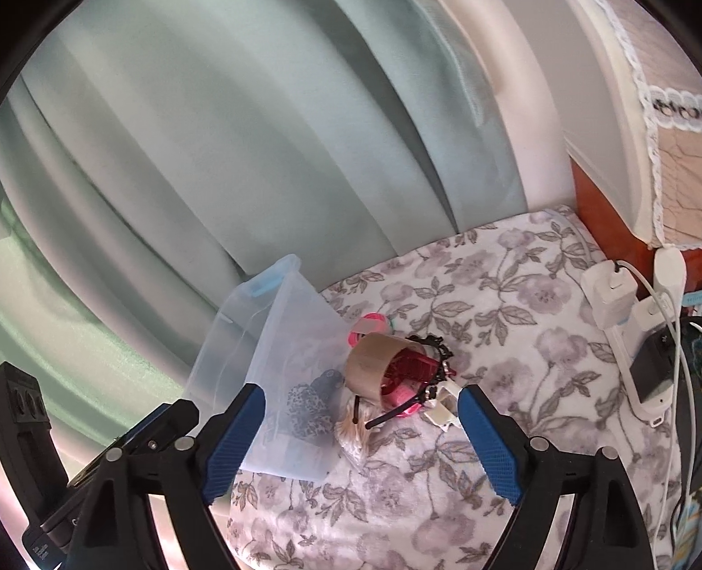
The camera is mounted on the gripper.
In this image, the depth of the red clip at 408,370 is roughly 29.8 cm.
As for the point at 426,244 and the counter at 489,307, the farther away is the point at 426,244.
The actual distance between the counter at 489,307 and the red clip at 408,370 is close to 13.6 cm.
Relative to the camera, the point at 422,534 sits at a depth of 18.5 cm.
